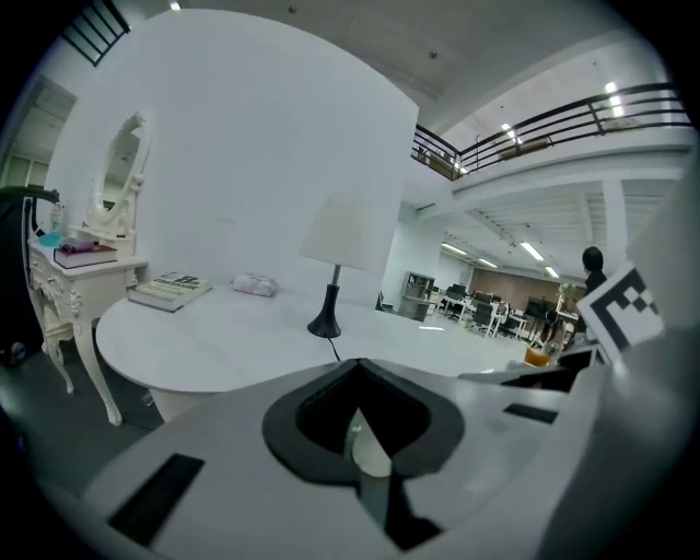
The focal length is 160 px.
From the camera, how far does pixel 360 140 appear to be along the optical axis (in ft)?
2.23

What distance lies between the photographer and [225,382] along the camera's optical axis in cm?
19.1

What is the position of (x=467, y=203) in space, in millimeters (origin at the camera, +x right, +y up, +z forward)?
(1993, 1311, 2380)

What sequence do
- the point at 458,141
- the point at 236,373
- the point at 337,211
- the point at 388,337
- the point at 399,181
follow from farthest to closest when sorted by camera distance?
the point at 458,141, the point at 399,181, the point at 388,337, the point at 337,211, the point at 236,373

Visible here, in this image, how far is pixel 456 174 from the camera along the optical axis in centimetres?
260.5

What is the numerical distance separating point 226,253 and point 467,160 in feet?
13.89

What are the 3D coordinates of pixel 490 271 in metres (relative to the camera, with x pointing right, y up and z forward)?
(4.714, 0.264, 4.686)

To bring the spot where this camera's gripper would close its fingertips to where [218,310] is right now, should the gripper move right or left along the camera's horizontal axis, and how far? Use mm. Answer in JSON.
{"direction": "left", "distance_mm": 389}

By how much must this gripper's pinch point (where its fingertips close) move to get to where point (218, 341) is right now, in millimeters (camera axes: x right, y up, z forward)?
(-282, -74, 161)

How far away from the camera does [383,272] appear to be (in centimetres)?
82.3

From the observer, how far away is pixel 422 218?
144.81 inches

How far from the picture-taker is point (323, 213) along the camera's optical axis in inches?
14.75

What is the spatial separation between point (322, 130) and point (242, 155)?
39.3 centimetres

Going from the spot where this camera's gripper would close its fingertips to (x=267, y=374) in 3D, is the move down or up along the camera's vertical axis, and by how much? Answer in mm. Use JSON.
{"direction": "down", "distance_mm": 109}

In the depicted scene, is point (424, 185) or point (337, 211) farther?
point (424, 185)

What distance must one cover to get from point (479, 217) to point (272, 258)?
3.83 metres

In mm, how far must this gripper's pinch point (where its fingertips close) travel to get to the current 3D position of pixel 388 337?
447

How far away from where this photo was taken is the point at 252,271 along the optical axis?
668 millimetres

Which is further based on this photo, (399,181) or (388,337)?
(399,181)

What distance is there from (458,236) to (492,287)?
2.17 metres

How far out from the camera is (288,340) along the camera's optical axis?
364 mm

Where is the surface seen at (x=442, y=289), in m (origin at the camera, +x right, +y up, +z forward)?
(2.909, -0.318, 4.960)

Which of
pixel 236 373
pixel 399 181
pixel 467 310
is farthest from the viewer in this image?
pixel 467 310

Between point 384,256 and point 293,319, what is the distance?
0.53 metres

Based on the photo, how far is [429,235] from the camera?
391.6 cm

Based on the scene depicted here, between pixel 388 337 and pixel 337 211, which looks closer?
pixel 337 211

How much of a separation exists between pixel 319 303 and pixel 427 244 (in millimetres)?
3945
